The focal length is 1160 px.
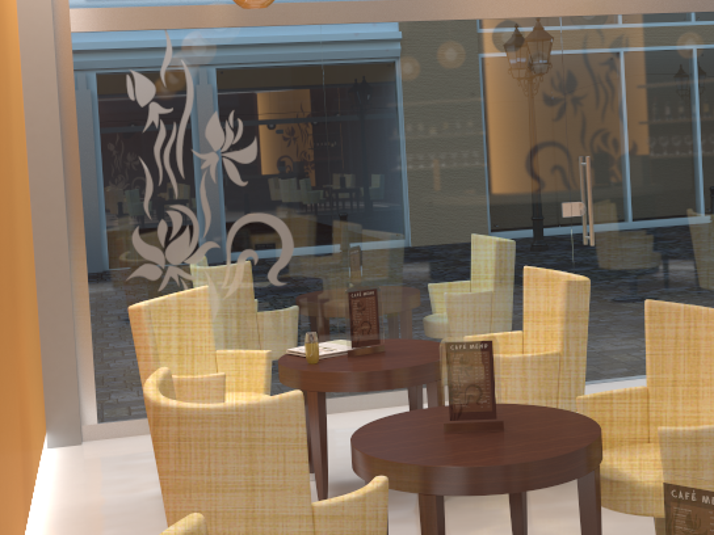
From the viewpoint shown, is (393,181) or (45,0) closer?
(45,0)

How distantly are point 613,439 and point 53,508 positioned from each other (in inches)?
113

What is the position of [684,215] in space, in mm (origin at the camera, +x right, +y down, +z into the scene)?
(2266, -359, 7997)

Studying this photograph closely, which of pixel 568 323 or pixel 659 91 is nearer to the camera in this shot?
pixel 568 323

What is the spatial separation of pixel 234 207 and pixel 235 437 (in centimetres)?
412

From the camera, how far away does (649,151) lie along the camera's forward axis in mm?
7899

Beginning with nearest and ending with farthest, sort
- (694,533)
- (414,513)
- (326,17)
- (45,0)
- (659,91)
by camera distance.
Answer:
(694,533) < (414,513) < (45,0) < (326,17) < (659,91)

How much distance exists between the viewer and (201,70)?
7.21 metres

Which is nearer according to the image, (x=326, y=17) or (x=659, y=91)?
(x=326, y=17)

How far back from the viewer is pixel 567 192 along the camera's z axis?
780 centimetres

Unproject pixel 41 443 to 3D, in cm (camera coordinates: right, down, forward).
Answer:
(-176, 98, 661)

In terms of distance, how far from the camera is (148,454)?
269 inches

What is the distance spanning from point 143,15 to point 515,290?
300cm

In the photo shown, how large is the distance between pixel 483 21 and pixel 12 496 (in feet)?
14.5

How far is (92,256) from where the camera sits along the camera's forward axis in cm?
717

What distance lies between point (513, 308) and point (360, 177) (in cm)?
137

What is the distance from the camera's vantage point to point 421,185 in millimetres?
7578

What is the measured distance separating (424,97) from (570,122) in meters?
1.03

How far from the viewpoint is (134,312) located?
5.59m

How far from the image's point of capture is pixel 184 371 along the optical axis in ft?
20.0

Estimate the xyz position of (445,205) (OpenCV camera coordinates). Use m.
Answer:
(0.58, -0.41, 7.62)

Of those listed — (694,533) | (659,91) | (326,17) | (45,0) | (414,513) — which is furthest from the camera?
(659,91)

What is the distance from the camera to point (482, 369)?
409 cm
